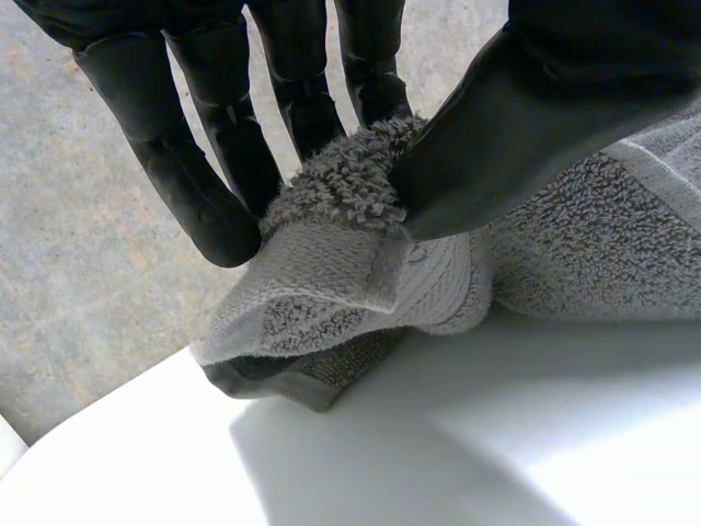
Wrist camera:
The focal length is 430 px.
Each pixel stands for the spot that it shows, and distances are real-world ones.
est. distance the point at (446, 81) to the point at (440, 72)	1.8 centimetres
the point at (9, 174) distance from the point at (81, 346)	24.7 centimetres
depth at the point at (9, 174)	55.8 centimetres
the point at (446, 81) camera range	74.4 centimetres
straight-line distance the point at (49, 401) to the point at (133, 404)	17.6 centimetres
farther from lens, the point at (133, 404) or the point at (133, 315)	The point at (133, 315)
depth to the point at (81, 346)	60.1 centimetres
